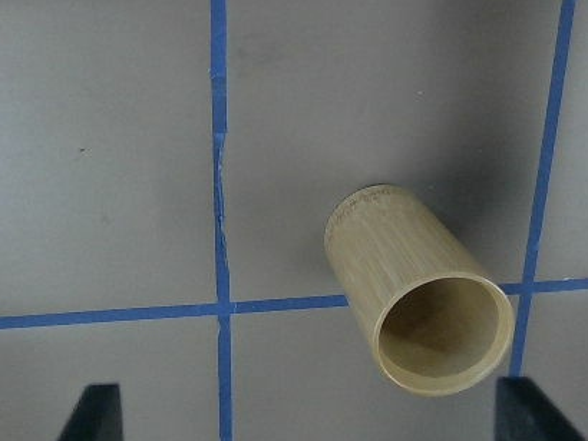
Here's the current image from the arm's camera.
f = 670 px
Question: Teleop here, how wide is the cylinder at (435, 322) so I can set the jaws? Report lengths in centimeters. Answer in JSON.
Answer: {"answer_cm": 7.8}

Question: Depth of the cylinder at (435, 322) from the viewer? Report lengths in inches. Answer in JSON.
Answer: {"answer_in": 17.3}

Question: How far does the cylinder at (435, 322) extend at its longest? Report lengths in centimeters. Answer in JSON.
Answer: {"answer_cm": 14.6}

